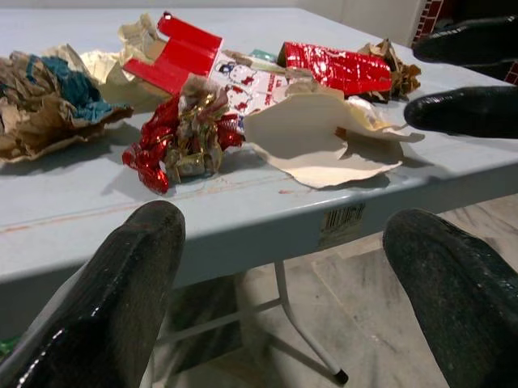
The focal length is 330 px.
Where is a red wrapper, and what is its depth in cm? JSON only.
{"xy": [354, 73], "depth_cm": 33.5}
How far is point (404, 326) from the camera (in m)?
0.94
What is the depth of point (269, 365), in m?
0.83
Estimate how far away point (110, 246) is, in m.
0.07
